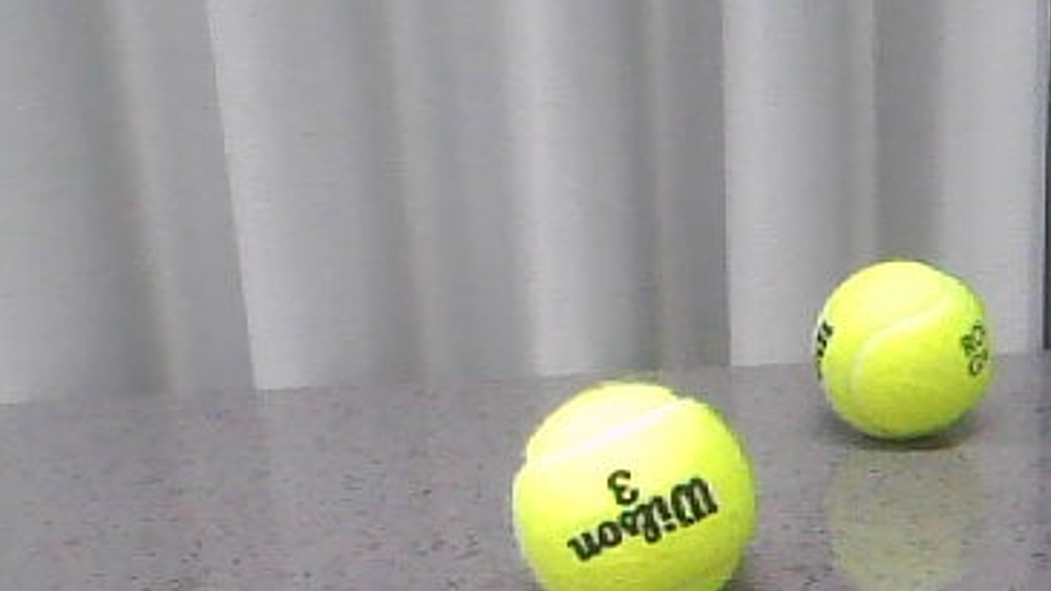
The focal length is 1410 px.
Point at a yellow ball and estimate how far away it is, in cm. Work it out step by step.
Pixel: (634, 480)
Edges: (522, 467), (746, 542)
Apparent span = √((746 − 522)² + (542 − 467)²) = 236 px
Actual span ≈ 6.5 cm
Distance = focal length × actual span / apparent span = 1410 × 6.5 / 236 = 38.8 cm
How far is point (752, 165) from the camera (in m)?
0.652
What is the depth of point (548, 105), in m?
0.637
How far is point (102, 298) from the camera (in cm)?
69.1
